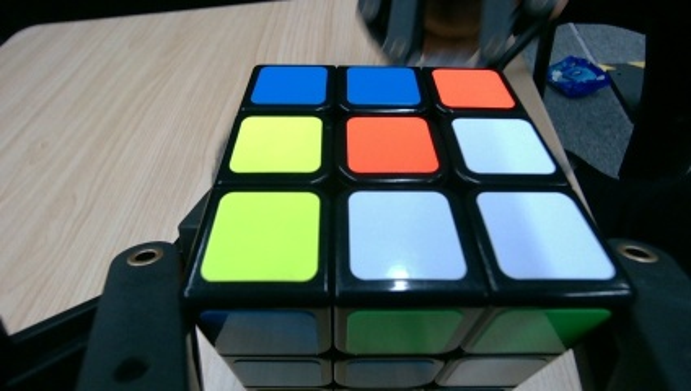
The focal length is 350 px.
(1) What depth would a depth sensor at the camera report for the puzzle cube at pixel x=400, y=188, in mm?
Solution: 71
(2) How far does pixel x=607, y=67 lie from the point of view of this shot, in mm?
Solution: 1295
(3) Report the depth value at pixel x=25, y=233. (in mm)
Solution: 247
